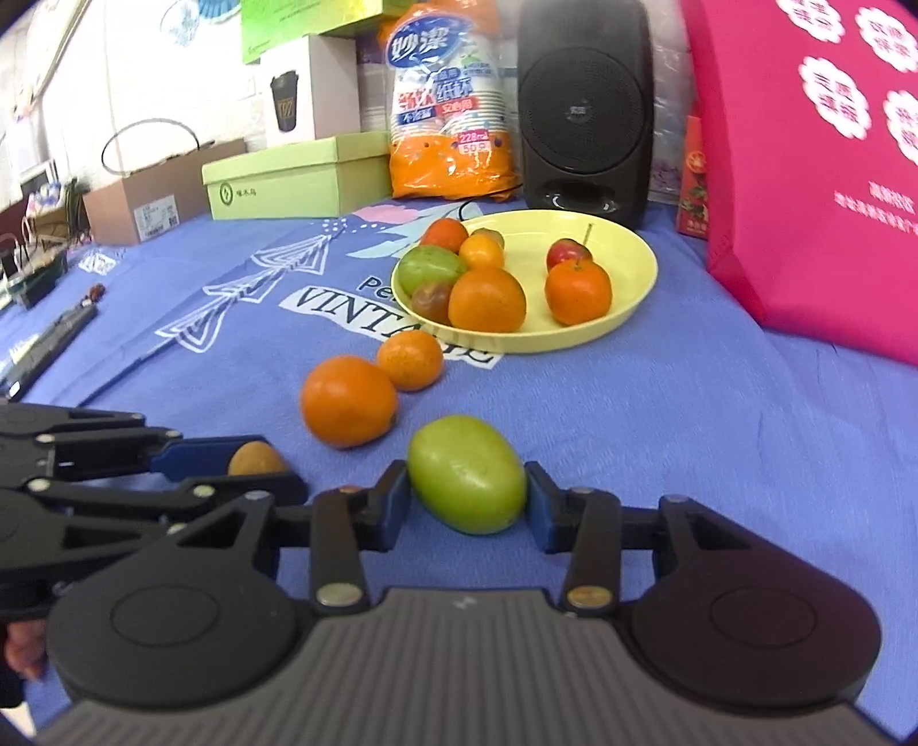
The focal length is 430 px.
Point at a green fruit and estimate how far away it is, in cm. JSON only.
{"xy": [467, 482], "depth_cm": 11.8}
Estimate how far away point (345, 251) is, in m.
0.376
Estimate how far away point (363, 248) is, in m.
0.375
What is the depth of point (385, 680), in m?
0.039
